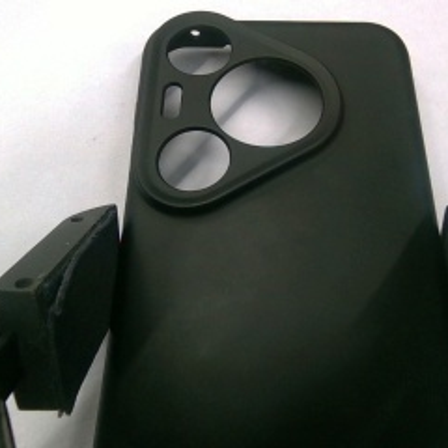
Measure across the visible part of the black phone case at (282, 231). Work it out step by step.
True span ≈ 6.9 cm
Opposite edges: (124, 229), (438, 233)
Span in the image = sqrt((438 - 124)^2 + (233 - 229)^2) = 314 px
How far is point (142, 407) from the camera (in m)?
0.077
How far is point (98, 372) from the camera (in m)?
0.086
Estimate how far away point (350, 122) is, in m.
0.097
